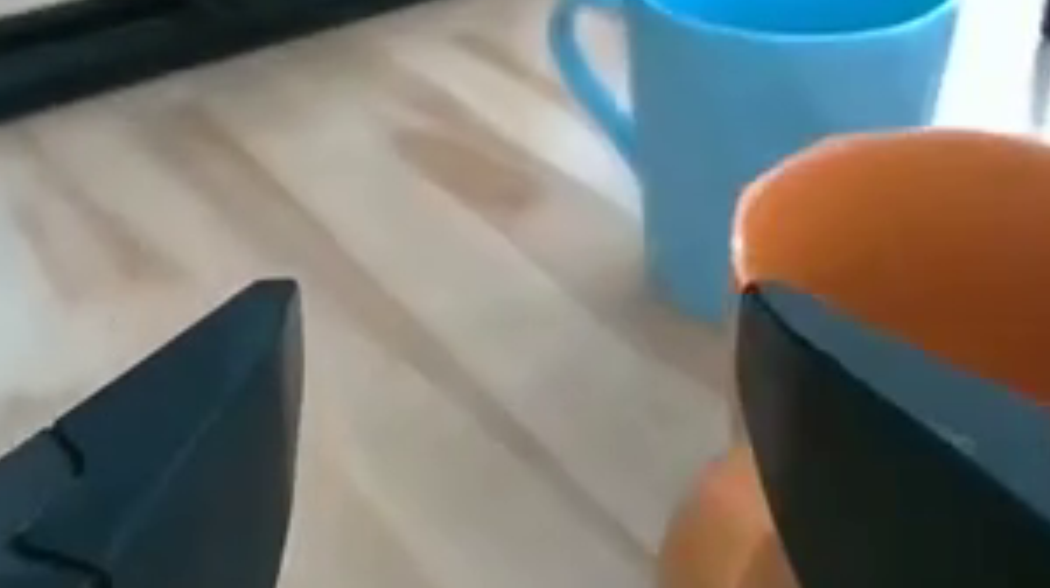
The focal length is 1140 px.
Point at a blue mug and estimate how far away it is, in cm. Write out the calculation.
Position in the image: (778, 82)
Endpoints: (627, 156), (954, 14)
Apparent span = √((954 - 627)² + (156 - 14)²) = 357 px
Actual span ≈ 9.3 cm
Distance = focal length × actual span / apparent span = 1140 × 9.3 / 357 = 29.7 cm
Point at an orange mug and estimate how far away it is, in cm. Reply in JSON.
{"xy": [988, 243], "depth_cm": 22.2}
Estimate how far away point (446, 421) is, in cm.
29.8
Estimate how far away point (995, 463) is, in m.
0.071
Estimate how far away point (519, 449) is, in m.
0.287
